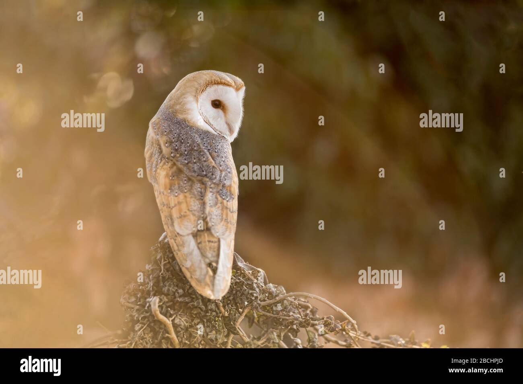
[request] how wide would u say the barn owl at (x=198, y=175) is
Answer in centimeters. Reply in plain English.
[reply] Approximately 12.9 cm.
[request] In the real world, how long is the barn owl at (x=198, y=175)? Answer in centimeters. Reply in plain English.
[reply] Roughly 32.6 cm.
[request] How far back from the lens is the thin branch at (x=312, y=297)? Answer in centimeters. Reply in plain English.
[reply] 83.8 cm from the camera.
